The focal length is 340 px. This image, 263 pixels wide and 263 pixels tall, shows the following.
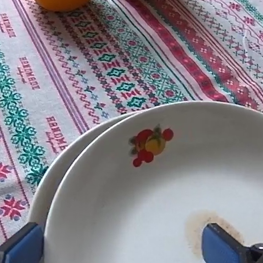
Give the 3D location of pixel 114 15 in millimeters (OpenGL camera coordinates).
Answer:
(-17, 118, -335)

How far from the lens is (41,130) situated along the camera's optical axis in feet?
0.788

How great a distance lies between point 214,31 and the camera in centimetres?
34.9

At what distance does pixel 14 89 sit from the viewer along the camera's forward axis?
25.5cm

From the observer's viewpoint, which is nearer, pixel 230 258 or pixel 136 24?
pixel 230 258

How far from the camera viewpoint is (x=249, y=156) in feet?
0.646

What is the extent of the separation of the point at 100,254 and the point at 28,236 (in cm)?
4.4

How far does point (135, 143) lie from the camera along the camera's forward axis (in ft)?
0.597

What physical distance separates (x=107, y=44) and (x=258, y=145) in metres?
0.170

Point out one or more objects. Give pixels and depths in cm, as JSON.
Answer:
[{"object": "white plate", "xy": [196, 207], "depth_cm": 18.4}, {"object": "patterned tablecloth", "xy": [82, 37], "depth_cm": 30.8}]

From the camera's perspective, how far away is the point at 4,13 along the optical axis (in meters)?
0.312

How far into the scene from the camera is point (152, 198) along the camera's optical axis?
0.182 metres

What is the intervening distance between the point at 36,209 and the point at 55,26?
20.7 centimetres

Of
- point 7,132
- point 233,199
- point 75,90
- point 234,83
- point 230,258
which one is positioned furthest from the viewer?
point 234,83

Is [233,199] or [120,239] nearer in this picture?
[120,239]

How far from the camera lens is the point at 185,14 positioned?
1.177 feet

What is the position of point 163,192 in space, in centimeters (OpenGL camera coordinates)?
(1.7, -3.3, -18.5)

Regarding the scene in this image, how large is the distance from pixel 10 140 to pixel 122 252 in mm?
121
